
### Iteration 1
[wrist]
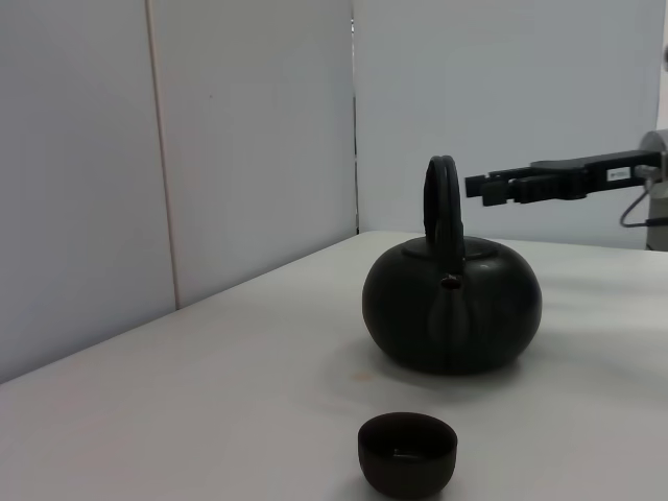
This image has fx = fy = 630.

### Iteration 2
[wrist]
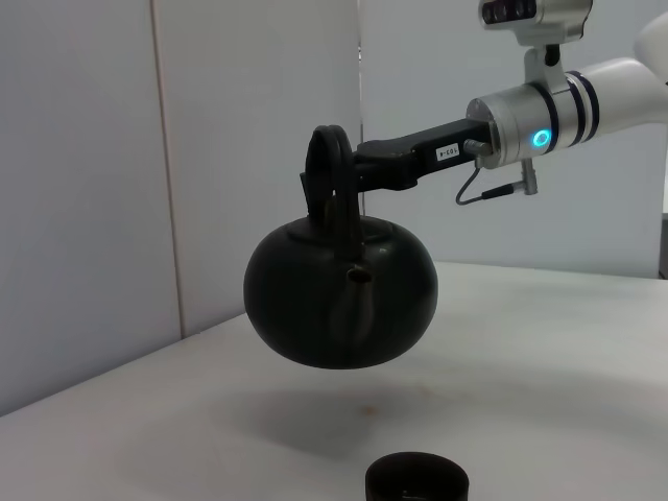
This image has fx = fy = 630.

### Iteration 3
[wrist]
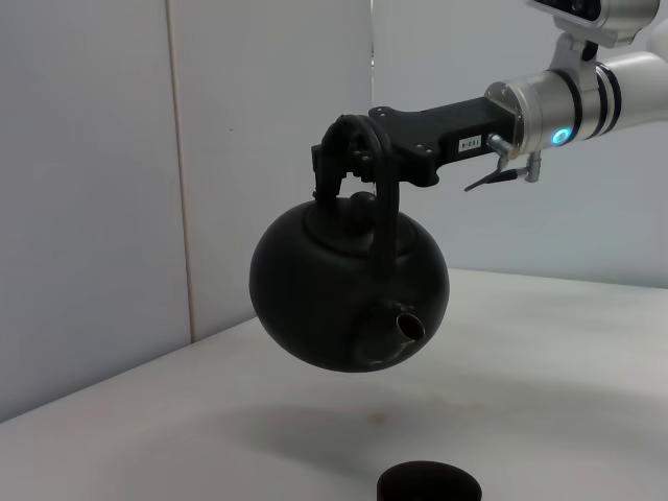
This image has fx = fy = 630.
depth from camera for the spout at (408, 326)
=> Looks like 35.6 centimetres.
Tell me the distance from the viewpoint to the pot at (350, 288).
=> It's roughly 35.6 centimetres from the lens.
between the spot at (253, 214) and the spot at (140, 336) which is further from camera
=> The spot at (253, 214) is further.
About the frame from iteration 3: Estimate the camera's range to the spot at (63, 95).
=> Estimated at 50.1 centimetres.
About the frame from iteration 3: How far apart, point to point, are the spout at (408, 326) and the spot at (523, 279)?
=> Around 54.8 centimetres, point to point.
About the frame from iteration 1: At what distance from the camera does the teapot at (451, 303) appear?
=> It's roughly 42.7 centimetres from the lens.
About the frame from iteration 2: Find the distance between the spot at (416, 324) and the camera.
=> Approximately 38.1 centimetres.
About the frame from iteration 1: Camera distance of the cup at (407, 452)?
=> Estimated at 35.0 centimetres.
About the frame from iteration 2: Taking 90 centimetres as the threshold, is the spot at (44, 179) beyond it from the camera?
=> No.
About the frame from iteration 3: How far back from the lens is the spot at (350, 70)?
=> Roughly 86.9 centimetres.
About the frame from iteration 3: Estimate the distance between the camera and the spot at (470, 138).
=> The depth is 41.8 centimetres.
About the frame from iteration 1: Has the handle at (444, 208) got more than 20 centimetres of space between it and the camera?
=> Yes.
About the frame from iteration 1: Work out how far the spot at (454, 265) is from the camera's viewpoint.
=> Somewhere near 43.4 centimetres.
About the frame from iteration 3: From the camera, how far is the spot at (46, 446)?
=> Depth: 43.9 centimetres.
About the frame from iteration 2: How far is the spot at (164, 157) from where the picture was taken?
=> 60.7 centimetres or so.
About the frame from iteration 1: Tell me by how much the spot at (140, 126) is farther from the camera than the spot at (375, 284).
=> I'd say 11.7 centimetres.
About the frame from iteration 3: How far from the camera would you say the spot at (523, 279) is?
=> Maybe 85.8 centimetres.
